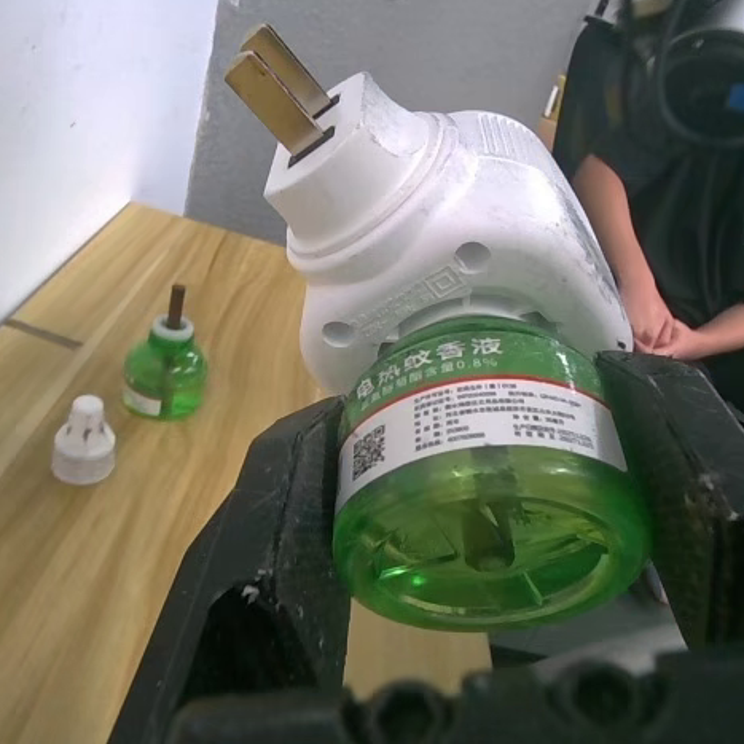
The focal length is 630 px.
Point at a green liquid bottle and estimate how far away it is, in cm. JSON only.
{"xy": [481, 491], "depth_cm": 7.1}
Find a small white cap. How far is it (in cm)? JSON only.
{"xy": [82, 440], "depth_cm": 26.9}
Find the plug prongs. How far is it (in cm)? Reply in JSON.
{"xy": [281, 88], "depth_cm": 10.0}
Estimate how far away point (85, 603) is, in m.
0.235
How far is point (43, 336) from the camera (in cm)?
34.3
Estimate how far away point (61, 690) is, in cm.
20.9
